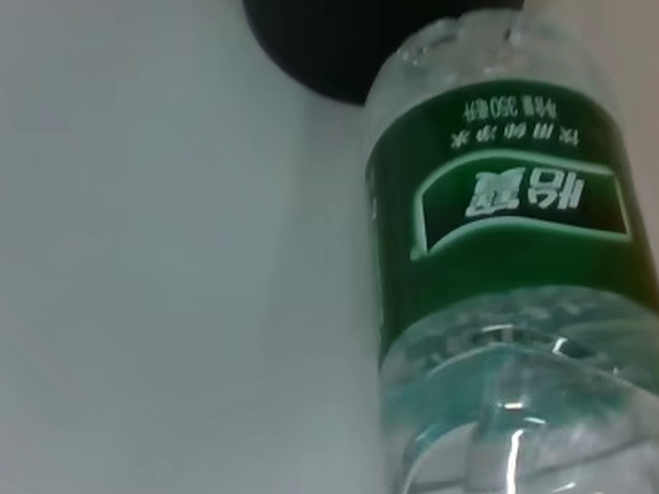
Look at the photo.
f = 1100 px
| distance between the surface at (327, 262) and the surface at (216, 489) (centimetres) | 6 |
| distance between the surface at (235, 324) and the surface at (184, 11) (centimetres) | 9 |
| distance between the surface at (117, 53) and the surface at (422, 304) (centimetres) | 14 |
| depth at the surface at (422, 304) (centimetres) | 20 |
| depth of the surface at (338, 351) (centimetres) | 27 |
